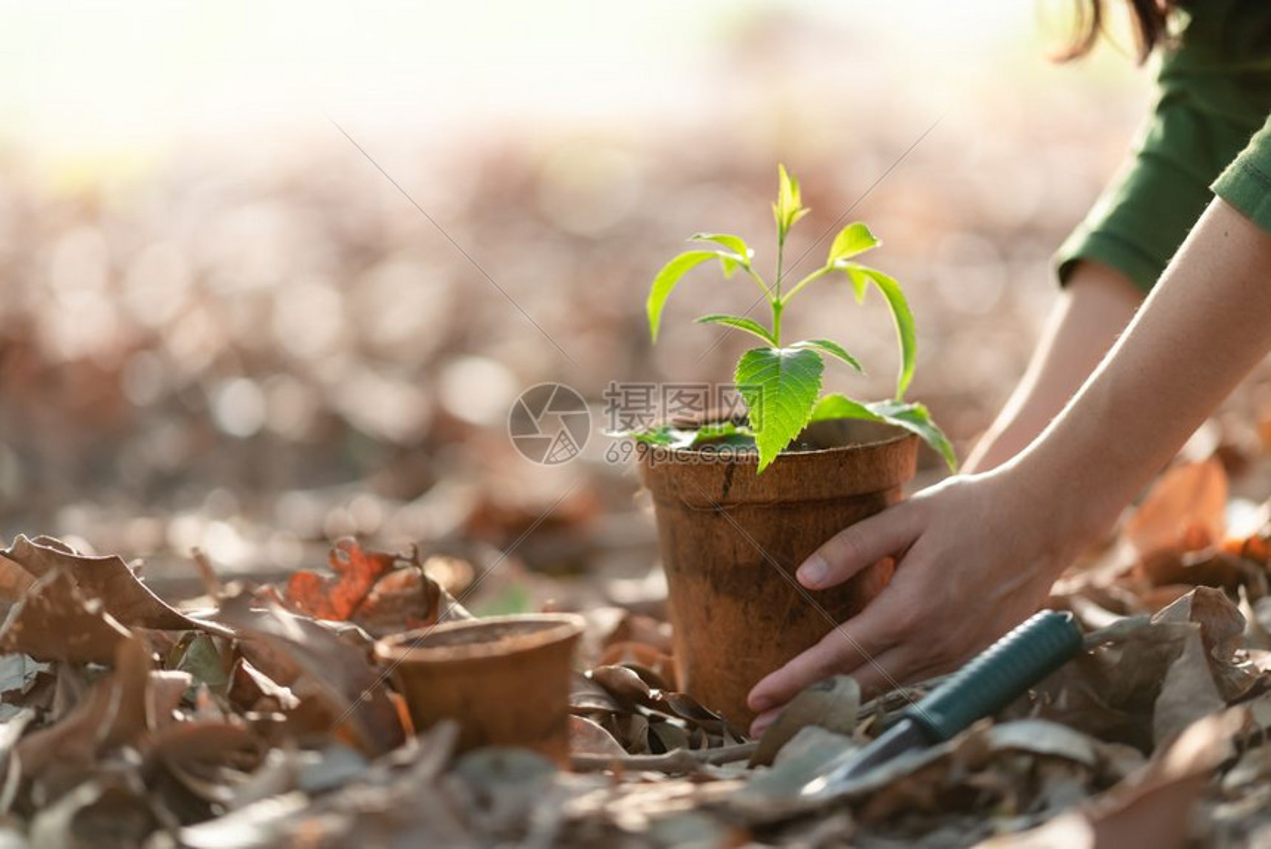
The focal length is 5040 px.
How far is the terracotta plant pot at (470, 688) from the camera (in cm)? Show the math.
Opposite edges: (375, 651), (578, 651)
True span ≈ 8.5 cm
Span in pixels = 578 - 375 = 203 px
Depth = focal length * true span / span in pixels = 5040 * 8.5 / 203 = 211.0 cm
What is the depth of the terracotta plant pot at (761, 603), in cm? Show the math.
Opposite edges: (746, 452), (746, 731)
True span ≈ 12.4 cm
Span in pixels = 731 - 452 = 279 px
Depth = focal length * true span / span in pixels = 5040 * 12.4 / 279 = 224.0 cm
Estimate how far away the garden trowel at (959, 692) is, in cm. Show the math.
Opposite edges: (820, 794), (1070, 612)
True span ≈ 13.2 cm
Span in pixels = sqrt((1070 - 820)^2 + (794 - 612)^2) = 309 px
Depth = focal length * true span / span in pixels = 5040 * 13.2 / 309 = 215.3 cm
